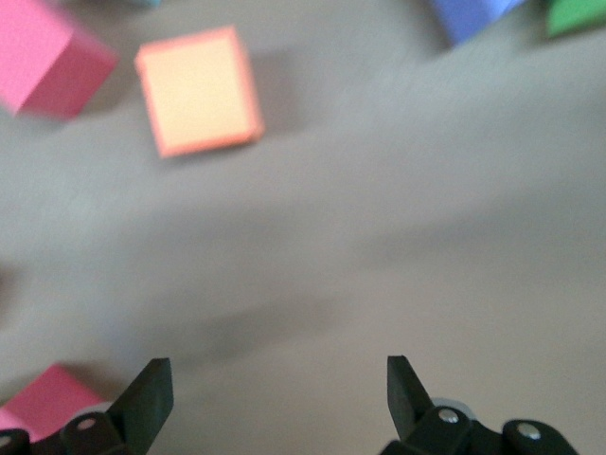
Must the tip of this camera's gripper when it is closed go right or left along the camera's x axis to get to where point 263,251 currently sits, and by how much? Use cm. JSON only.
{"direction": "left", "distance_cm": 2.4}

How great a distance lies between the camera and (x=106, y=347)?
0.324 metres

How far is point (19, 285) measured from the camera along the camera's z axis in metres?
0.312

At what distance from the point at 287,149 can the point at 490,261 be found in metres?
0.192

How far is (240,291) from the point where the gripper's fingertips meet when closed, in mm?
154

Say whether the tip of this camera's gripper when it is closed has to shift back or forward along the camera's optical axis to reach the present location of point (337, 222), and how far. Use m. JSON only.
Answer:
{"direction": "forward", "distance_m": 0.136}

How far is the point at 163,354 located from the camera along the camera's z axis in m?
0.325

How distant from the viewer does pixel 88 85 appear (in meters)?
0.266

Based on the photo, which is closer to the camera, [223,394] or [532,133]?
[532,133]

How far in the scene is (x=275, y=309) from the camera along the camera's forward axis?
31.5cm

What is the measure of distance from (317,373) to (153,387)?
0.721 ft

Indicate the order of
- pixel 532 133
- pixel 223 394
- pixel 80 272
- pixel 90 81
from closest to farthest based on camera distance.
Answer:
pixel 90 81 < pixel 532 133 < pixel 80 272 < pixel 223 394

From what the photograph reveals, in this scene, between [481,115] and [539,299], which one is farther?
[539,299]

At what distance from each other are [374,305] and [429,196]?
10.2 centimetres

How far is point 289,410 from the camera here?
1.101 ft

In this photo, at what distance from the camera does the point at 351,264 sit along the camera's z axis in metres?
0.306

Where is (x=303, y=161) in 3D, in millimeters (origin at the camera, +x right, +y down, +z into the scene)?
(-1, -53, 290)

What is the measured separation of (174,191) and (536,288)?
0.313 metres

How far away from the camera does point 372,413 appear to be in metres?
0.335

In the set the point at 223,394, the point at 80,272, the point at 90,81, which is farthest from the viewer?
the point at 223,394

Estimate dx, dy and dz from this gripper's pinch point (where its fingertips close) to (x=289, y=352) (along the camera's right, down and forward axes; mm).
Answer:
(-3, 49, 159)

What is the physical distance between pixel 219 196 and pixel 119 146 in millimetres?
87

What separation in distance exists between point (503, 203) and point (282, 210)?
0.586 ft

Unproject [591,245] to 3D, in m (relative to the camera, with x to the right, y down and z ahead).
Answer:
(0.238, 0.014, 0.301)

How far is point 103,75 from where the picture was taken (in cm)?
27.1

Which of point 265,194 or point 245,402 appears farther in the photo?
point 245,402

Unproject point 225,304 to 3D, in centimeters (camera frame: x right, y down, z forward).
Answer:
(-6.8, 6.5, 31.4)
